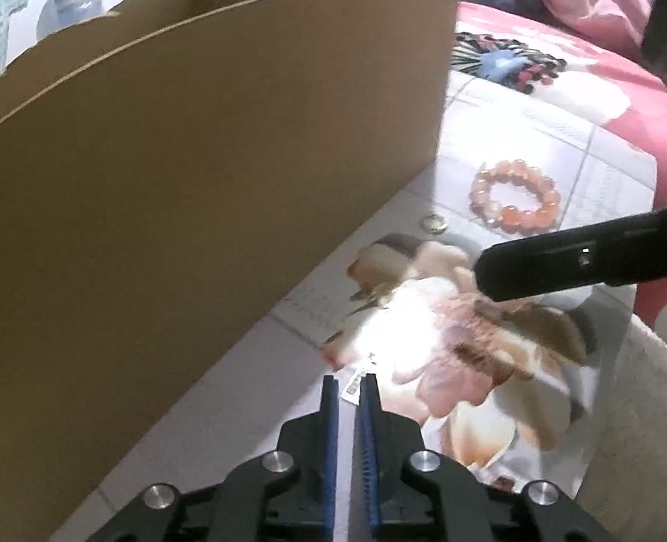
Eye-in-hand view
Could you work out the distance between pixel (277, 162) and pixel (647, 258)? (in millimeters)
~104 millimeters.
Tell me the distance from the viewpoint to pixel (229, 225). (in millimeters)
~104 millimeters.
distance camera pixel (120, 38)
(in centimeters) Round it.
~20 centimeters.
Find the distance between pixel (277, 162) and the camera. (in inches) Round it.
~4 inches.
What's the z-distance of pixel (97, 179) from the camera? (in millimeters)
~63 millimeters.
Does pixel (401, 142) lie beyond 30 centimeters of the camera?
No.
